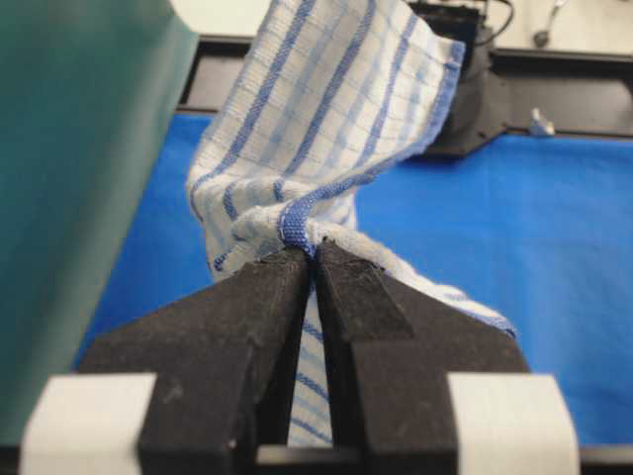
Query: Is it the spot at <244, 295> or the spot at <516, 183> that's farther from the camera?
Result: the spot at <516, 183>
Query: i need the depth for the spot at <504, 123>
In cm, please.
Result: 81.7 centimeters
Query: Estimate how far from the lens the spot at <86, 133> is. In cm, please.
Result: 65.8 centimeters
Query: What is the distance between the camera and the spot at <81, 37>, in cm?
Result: 64.2 centimeters
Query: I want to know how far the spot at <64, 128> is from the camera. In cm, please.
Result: 62.0 centimeters
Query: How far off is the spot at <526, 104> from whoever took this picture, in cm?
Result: 86.3 centimeters
